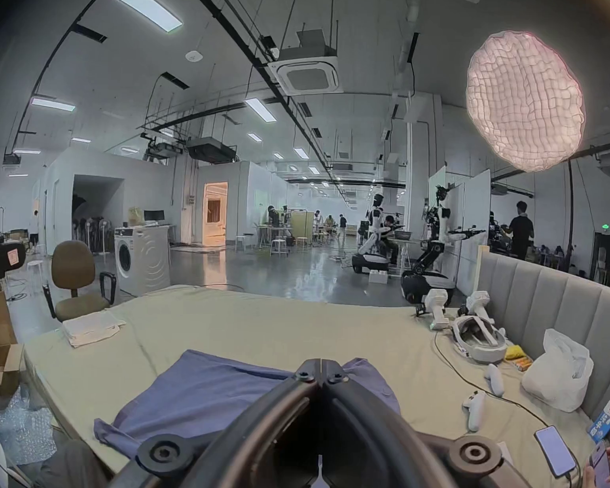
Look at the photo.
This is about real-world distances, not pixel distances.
what is distance between the spot at pixel (495, 300) and the spot at pixel (226, 273)
Use a full sentence.

The distance of the spot at pixel (495, 300) from the spot at pixel (226, 273) is about 3.88 m.

What's the distance between the spot at pixel (414, 192) and the spot at pixel (273, 287)? Use a full sentence.

Taking depth into account, the spot at pixel (414, 192) and the spot at pixel (273, 287) are 4.68 m apart.

checking depth order, the spot at pixel (226, 273) or the spot at pixel (495, 300) nearer the camera? Use a full sentence.

Between the spot at pixel (226, 273) and the spot at pixel (495, 300), the one that comes first in depth is the spot at pixel (495, 300).

What is the depth value of the spot at pixel (221, 80)? Use a full sentence.

In this image, the depth of the spot at pixel (221, 80) is roughly 5.16 m.

Is the distance from the camera to the spot at pixel (273, 287) smaller than the distance from the camera to the spot at pixel (414, 192)? (Y/N)

Y

Relative to the camera, is the spot at pixel (476, 397) farther off than the spot at pixel (474, 232)? (Y/N)

N

